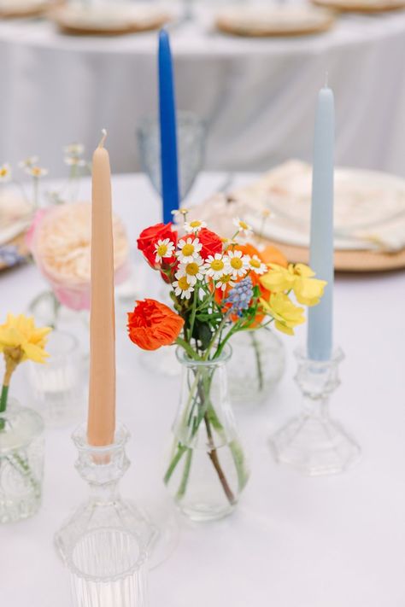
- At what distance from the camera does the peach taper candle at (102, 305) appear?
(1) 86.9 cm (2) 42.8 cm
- (1) 86.9 cm
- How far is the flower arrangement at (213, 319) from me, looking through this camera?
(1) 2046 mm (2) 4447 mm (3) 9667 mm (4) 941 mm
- (4) 941 mm
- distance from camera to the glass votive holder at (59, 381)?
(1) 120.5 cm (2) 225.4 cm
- (1) 120.5 cm
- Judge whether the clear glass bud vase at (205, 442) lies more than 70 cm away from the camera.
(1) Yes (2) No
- (1) Yes
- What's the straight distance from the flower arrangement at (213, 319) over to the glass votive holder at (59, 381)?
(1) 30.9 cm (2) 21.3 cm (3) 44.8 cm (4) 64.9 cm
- (1) 30.9 cm
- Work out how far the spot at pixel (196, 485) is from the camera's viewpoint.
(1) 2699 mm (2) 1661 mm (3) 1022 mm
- (3) 1022 mm
